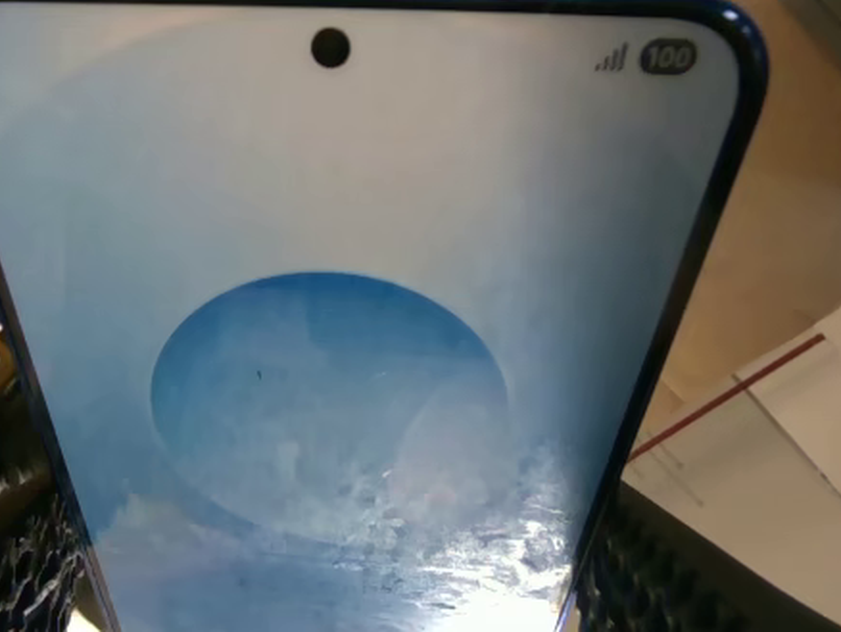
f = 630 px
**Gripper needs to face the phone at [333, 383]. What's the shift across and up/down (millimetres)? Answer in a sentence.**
The sideways and vertical offset from the gripper's axis to the phone at [333, 383] is 0 millimetres to the right and 27 millimetres up.

